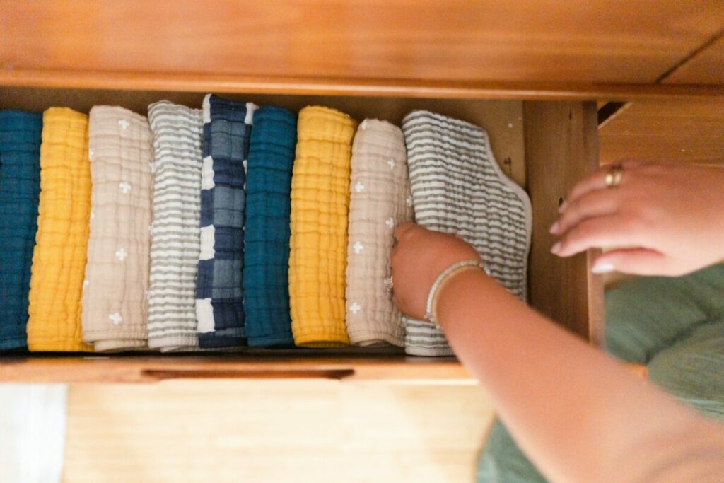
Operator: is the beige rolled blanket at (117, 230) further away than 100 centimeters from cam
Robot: Nope.
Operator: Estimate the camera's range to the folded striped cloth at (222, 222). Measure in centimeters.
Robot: 58.6 centimeters.
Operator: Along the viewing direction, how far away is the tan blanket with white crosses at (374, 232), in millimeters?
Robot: 597 millimeters.
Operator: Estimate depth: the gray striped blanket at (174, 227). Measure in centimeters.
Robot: 58.8 centimeters.
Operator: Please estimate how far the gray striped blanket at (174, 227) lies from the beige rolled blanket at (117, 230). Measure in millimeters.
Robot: 52 millimeters.
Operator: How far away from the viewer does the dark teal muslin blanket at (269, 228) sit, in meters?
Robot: 0.592 meters.
